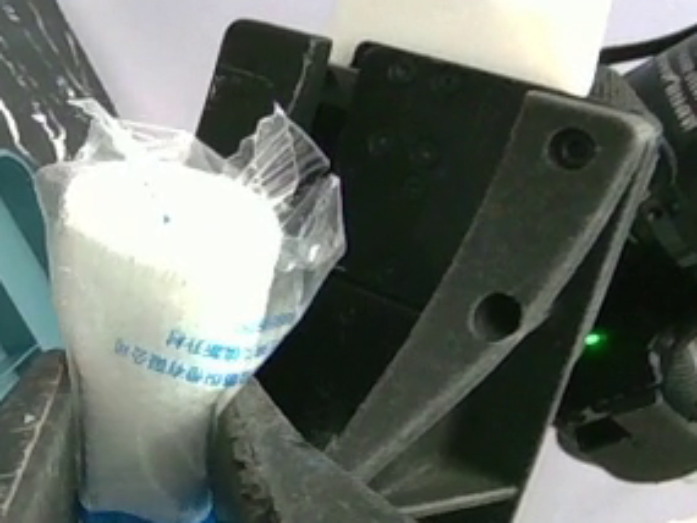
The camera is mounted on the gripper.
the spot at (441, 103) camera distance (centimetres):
20.3
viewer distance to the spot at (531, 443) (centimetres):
19.6
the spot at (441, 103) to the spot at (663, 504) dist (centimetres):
65.7
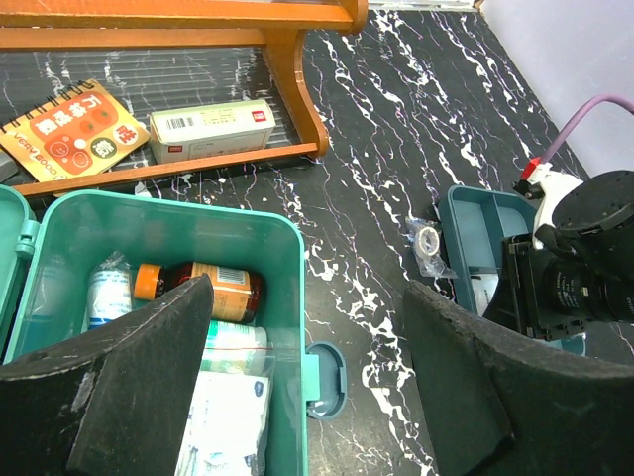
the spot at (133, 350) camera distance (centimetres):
8.6
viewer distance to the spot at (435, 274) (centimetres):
45.2
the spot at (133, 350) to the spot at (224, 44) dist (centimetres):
47.4
